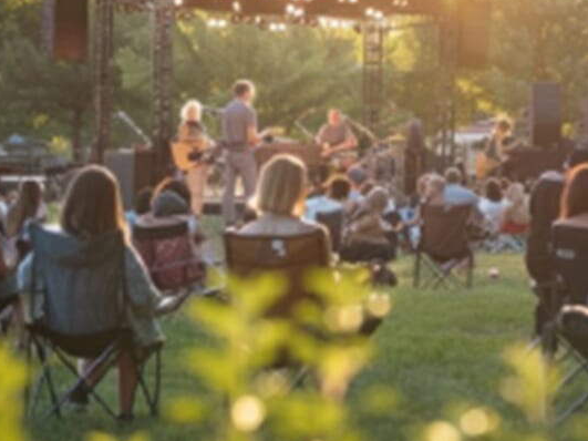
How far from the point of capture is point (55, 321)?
285 inches

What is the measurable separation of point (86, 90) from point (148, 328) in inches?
1493

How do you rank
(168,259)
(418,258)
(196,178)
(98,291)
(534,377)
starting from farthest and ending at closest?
(196,178)
(418,258)
(168,259)
(98,291)
(534,377)

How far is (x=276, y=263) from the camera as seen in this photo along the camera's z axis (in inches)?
275

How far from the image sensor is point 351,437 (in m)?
1.23

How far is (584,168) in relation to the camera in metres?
7.57

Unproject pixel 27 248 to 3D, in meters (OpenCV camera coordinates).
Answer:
(-1.74, 0.19, 9.75)

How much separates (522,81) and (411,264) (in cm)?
3292

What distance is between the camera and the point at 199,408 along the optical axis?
3.96 ft

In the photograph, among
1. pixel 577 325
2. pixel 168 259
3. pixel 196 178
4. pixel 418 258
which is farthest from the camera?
pixel 196 178

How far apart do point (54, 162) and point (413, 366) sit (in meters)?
33.8

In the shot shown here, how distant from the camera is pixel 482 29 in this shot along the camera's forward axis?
25.9 m

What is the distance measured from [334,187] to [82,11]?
13136 millimetres

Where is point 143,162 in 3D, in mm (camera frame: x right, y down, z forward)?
(-2275, -883, 22446)

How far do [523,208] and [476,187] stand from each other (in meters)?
7.86

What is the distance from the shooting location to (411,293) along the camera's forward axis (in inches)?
543

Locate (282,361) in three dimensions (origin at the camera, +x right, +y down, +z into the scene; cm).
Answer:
(-5, 61, 629)

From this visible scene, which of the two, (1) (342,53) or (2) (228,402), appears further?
(1) (342,53)

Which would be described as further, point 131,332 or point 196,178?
point 196,178

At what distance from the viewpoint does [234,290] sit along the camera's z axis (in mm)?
1284

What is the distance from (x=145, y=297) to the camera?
7.30m

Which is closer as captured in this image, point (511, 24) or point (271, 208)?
point (271, 208)

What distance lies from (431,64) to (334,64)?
3859 mm
